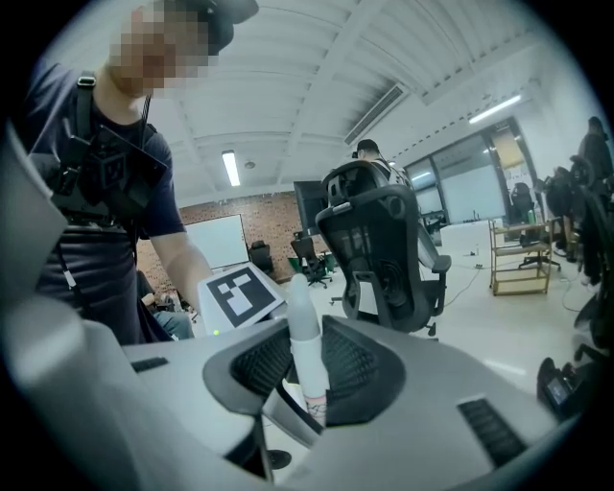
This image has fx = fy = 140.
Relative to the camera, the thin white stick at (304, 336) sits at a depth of 93 mm.
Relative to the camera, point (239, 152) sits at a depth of 2400 mm.
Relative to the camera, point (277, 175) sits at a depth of 3605 mm.
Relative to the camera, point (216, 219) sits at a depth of 2404 mm.
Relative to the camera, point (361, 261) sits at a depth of 704 mm.
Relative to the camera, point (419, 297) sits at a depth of 499 mm.
